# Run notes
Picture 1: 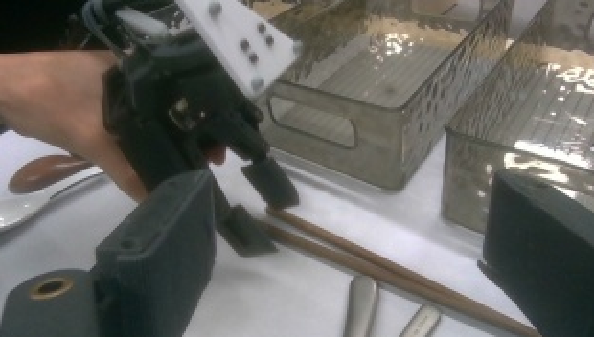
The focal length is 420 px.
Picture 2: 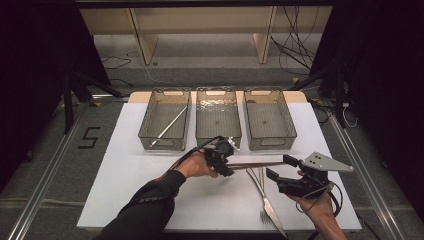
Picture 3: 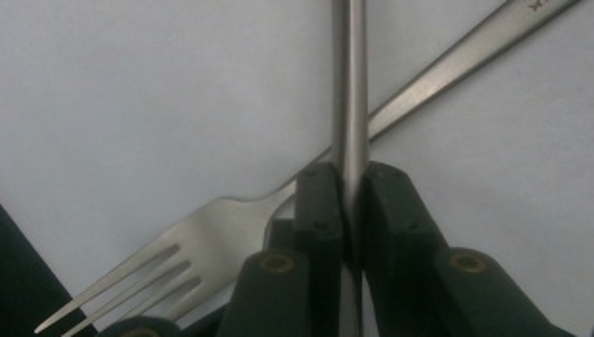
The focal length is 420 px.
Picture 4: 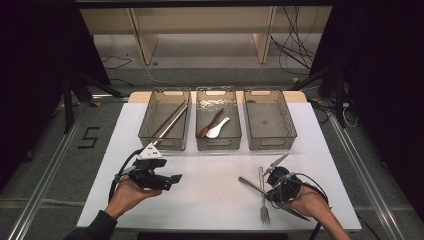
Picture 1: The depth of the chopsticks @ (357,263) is 11 inches.
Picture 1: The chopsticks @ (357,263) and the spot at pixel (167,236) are 8 inches apart.
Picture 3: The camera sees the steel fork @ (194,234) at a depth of 5 inches.
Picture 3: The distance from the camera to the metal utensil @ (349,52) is 4 inches.
